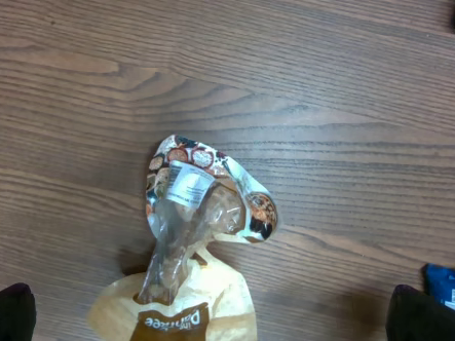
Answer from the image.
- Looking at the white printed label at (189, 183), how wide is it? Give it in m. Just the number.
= 0.034
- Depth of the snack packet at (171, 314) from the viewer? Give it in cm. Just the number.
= 28.9
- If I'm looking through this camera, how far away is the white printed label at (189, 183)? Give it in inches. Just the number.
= 11.4
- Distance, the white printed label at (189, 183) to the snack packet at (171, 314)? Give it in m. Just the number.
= 0.115
